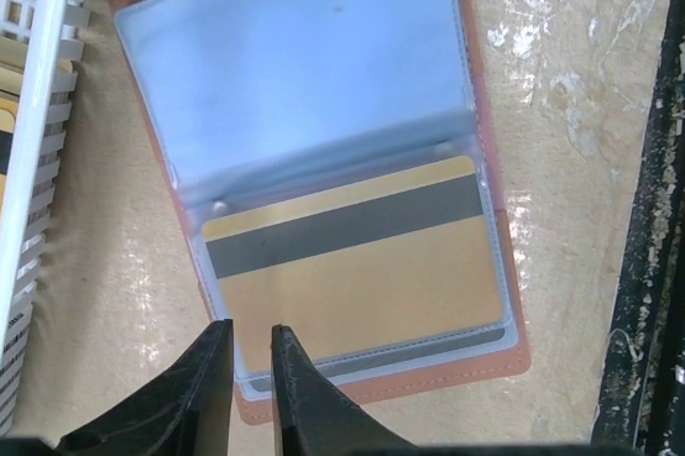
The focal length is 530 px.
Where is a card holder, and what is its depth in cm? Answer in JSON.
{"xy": [298, 45], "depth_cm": 15.3}
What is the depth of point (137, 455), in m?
0.060
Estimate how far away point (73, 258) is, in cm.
19.2
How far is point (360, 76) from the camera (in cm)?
15.4
